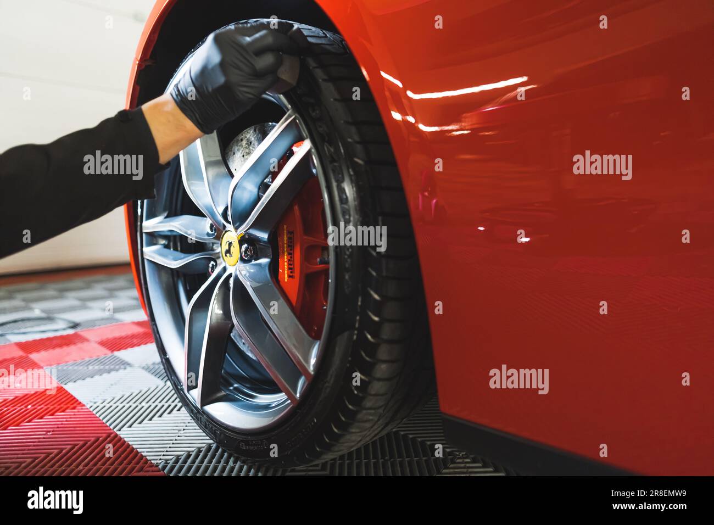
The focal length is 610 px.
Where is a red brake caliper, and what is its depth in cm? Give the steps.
Position in the image: (304, 255)
Opposite edges: (299, 142), (313, 338)
Size in pixels = √((313 - 299)² + (338 - 142)²) = 196 px
True size ≈ 31.3 cm
Depth = focal length × true size / size in pixels = 610 × 31.3 / 196 = 97.4 cm
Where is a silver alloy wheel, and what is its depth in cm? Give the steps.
Position in the image: (235, 278)
Opposite edges: (232, 426), (266, 95)
Size in pixels = √((266 - 232)² + (426 - 95)²) = 333 px
True size ≈ 55.1 cm
Depth = focal length × true size / size in pixels = 610 × 55.1 / 333 = 100.9 cm
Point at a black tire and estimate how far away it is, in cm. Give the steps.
Position in the image: (362, 282)
Opposite edges: (340, 453), (344, 43)
Size in pixels = √((344 - 340)² + (453 - 43)²) = 410 px
True size ≈ 54.0 cm
Depth = focal length × true size / size in pixels = 610 × 54.0 / 410 = 80.3 cm
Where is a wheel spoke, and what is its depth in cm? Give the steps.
Position in the image: (215, 344)
Opposite edges: (205, 405), (226, 272)
Size in pixels = √((226 - 205)² + (405 - 272)²) = 135 px
True size ≈ 22.4 cm
Depth = focal length × true size / size in pixels = 610 × 22.4 / 135 = 101.2 cm
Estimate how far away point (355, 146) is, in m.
0.783
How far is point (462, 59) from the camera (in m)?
0.678
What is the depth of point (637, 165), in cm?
59.9
